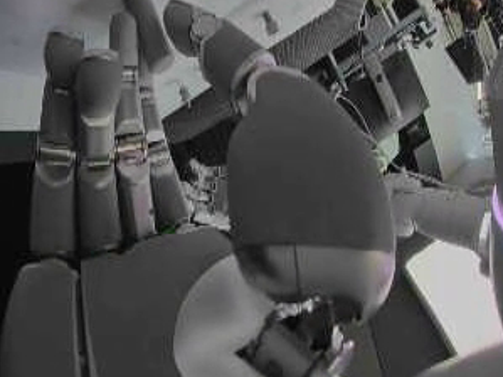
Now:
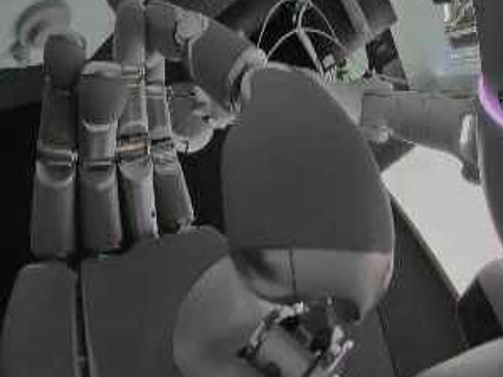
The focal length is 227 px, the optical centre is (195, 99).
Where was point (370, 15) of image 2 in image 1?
[403, 101]
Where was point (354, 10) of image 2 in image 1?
[387, 96]
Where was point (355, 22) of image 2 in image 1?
[388, 108]
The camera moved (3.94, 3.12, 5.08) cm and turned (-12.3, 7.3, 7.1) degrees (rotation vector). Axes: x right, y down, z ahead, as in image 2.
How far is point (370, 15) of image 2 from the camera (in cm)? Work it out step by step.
In image 1: (403, 101)
Lens distortion: too large to triangulate
Depth ≈ 102.0 cm
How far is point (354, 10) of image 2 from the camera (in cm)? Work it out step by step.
In image 1: (387, 96)
Lens distortion: too large to triangulate
Depth ≈ 102.2 cm
